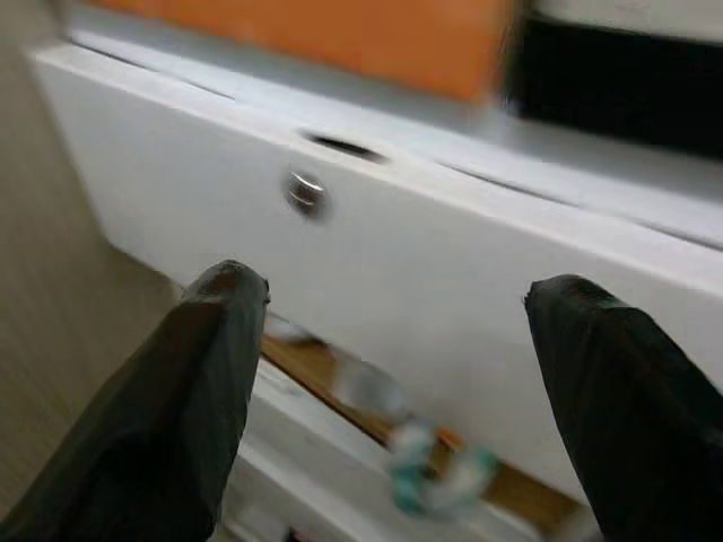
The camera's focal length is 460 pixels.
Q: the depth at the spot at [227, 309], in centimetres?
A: 7.4 cm from the camera.
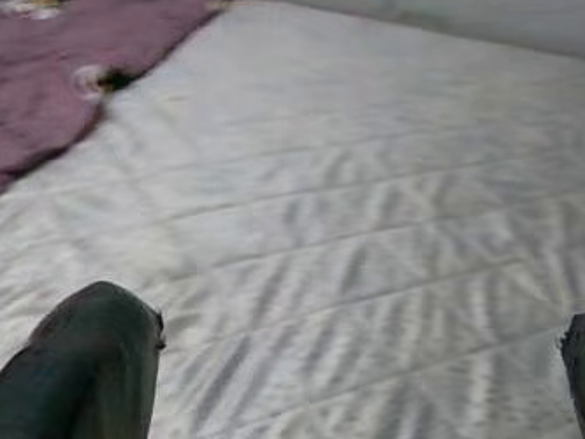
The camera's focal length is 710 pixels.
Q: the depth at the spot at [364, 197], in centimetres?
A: 81.5 cm from the camera.
